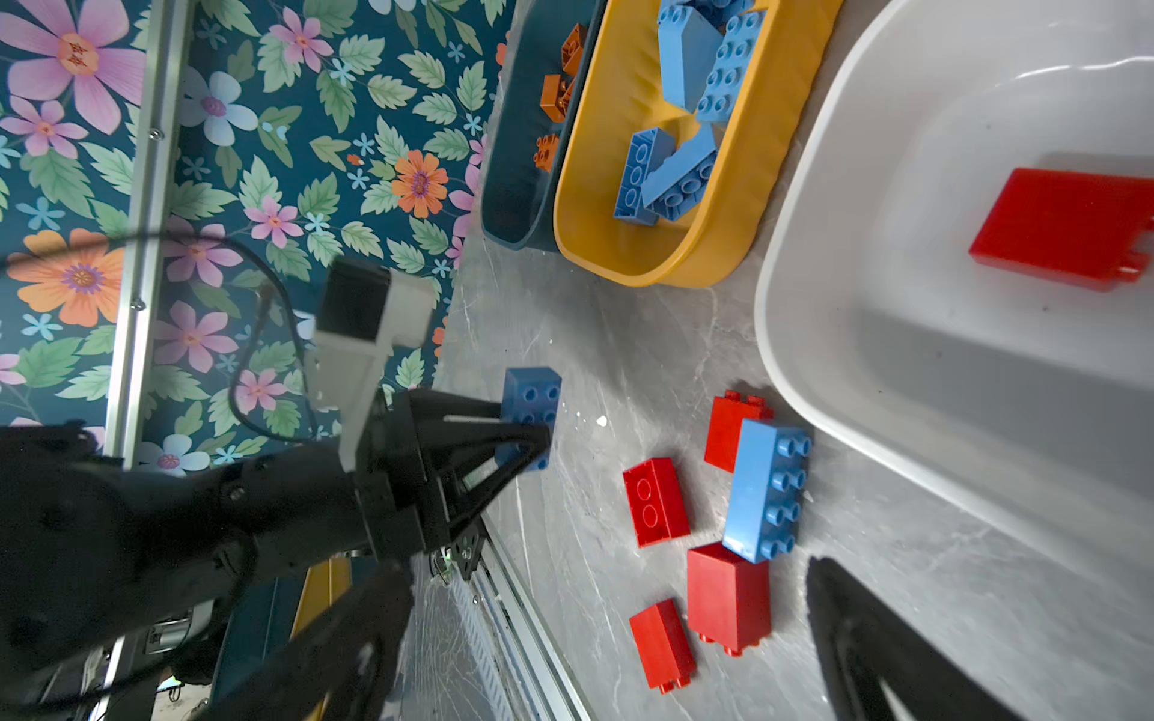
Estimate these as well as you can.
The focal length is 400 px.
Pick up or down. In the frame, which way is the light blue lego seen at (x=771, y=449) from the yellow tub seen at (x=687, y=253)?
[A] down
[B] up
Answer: [A]
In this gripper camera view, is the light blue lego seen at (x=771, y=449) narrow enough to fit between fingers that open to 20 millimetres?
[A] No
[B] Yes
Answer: [A]
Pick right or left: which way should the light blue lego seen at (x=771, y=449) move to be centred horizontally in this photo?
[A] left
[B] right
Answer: [A]
